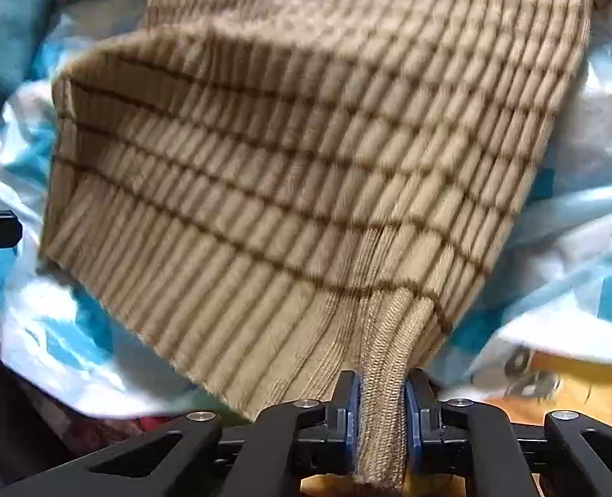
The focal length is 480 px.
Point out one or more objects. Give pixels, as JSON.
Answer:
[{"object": "tan striped sweater", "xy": [351, 34]}]

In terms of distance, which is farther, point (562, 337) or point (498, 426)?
point (562, 337)

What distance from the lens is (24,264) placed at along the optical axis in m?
0.295

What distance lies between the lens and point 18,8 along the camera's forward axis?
40.2 centimetres

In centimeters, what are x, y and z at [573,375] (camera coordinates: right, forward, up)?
(9.3, 14.6, -4.5)

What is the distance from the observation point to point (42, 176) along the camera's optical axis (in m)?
0.319

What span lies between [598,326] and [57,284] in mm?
303

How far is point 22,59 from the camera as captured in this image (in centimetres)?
40.2

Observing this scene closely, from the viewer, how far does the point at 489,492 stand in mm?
59

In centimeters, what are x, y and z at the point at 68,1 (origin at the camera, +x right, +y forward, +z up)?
(-26.1, 41.6, 25.9)

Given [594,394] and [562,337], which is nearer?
[594,394]

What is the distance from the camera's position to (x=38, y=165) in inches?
12.69

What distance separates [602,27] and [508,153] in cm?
12.2

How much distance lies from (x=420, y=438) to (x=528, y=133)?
16.0 cm

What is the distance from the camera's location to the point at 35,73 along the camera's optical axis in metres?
0.397

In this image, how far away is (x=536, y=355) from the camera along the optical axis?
0.535 feet

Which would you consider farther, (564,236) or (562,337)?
(564,236)

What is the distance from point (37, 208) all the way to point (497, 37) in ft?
1.045
